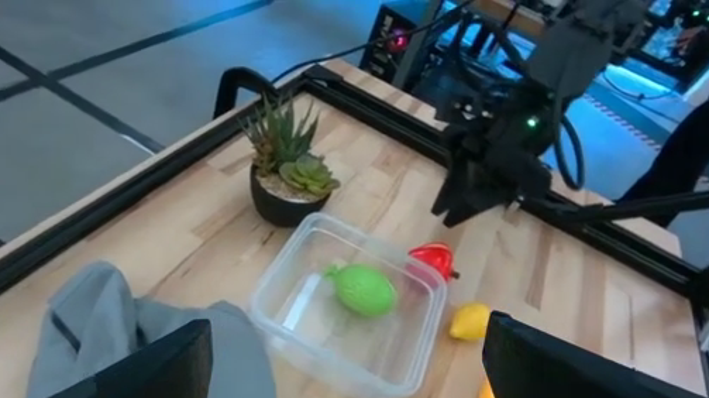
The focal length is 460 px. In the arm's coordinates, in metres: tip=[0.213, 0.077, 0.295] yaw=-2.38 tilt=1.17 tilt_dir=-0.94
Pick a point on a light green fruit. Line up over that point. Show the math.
Light green fruit: at (365, 292)
Where the gripper would land: below the image
Gap right in the image ≈ 0.131 m
Gap up in the image ≈ 0.256 m
Image right, in the arm's axes = (cos(yaw), sin(yaw)) = (cos(-2.38), sin(-2.38)) = (-0.724, -0.690)
Image up, in the arm's axes = (-sin(yaw), cos(yaw)) = (0.690, -0.724)
Move = gap right × image right + gap up × image up = 0.131 × (-0.724, -0.690) + 0.256 × (0.690, -0.724) = (0.082, -0.276) m
Target = tip + move = (0.213, 0.077) + (0.082, -0.276) = (0.295, -0.199) m
Length of the move = √(0.082² + (-0.276)²) = 0.288 m
Lined up already (within 0.02 m)? 0.288 ≥ 0.02, so no
